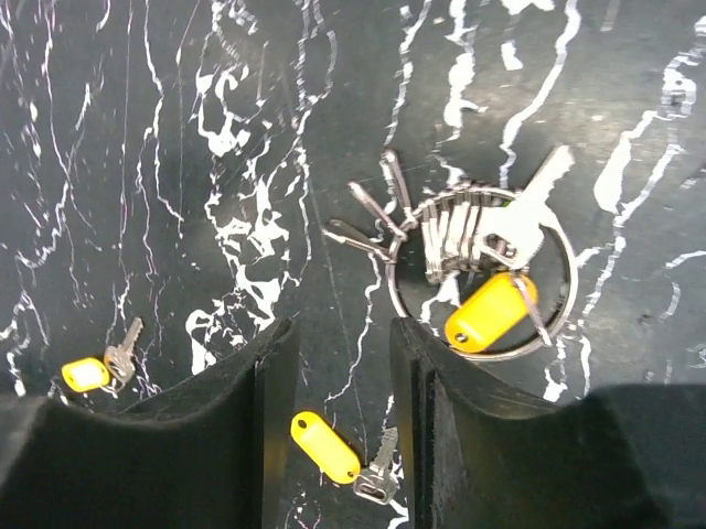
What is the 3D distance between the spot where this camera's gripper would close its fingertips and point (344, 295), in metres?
0.076

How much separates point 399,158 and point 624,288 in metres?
0.111

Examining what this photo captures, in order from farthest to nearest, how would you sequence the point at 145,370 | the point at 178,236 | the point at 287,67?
the point at 145,370
the point at 178,236
the point at 287,67

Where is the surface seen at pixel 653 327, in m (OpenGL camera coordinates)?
(0.127, -0.025, -0.182)

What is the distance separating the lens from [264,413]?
0.266 feet

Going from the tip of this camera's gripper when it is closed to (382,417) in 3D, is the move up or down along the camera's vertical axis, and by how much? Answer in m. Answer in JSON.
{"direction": "down", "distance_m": 0.064}

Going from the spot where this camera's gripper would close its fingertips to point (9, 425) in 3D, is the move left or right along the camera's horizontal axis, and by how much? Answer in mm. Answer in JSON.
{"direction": "left", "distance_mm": 18}

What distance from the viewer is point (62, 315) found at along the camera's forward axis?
29.9 cm

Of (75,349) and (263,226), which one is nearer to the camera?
(263,226)

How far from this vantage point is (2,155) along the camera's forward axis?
0.278 m

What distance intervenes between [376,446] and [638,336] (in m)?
0.143

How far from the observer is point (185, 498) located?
5.3 cm

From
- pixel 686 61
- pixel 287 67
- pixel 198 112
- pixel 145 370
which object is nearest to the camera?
pixel 686 61

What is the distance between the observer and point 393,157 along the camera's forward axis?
0.197 m

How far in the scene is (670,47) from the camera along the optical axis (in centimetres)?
15.7

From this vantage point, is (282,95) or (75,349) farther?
(75,349)

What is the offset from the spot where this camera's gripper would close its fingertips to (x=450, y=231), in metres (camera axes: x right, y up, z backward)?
(0.052, 0.033, -0.046)

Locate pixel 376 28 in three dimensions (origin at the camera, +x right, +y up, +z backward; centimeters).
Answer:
(1.0, 10.4, -18.7)

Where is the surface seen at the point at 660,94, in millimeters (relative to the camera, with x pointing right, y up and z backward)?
(115, 65, -161)

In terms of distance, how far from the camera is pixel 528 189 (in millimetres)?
183

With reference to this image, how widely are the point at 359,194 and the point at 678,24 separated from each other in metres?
0.136

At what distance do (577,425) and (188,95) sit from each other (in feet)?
0.783

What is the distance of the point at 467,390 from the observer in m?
0.081

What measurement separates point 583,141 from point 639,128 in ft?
0.065

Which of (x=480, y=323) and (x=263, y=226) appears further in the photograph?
(x=263, y=226)

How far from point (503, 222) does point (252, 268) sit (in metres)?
0.133

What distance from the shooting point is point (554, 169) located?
0.583 ft
